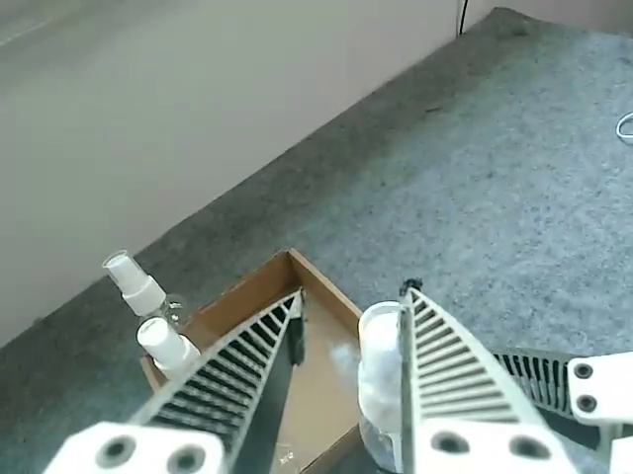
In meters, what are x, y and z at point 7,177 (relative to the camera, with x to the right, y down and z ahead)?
(-0.262, -0.050, 0.379)

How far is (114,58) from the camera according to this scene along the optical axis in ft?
1.260

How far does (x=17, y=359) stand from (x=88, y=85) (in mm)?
271

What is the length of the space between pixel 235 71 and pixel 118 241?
216 millimetres

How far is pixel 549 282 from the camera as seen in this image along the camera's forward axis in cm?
35.9

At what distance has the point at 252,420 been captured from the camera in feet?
0.291

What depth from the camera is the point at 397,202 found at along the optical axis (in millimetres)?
454

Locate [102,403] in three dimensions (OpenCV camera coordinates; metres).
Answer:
(-0.181, 0.142, 0.380)

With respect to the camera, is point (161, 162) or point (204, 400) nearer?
point (204, 400)

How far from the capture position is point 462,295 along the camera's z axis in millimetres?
369

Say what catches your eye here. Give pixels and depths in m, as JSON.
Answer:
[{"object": "cardboard box", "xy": [246, 296], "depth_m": 0.389}]

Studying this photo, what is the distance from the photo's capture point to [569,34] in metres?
0.581

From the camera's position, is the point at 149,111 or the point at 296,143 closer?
the point at 149,111

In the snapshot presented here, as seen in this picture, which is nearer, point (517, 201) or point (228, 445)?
point (228, 445)

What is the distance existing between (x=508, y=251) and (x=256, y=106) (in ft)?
0.989

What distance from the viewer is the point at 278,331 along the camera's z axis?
0.117m

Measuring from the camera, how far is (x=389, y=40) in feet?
1.866

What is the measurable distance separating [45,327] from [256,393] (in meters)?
0.447
